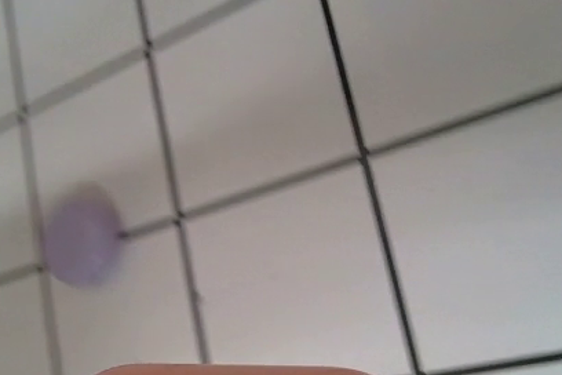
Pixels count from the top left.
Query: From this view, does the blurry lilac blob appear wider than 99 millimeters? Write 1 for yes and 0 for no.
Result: 0
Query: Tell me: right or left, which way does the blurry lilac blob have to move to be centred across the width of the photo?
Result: right
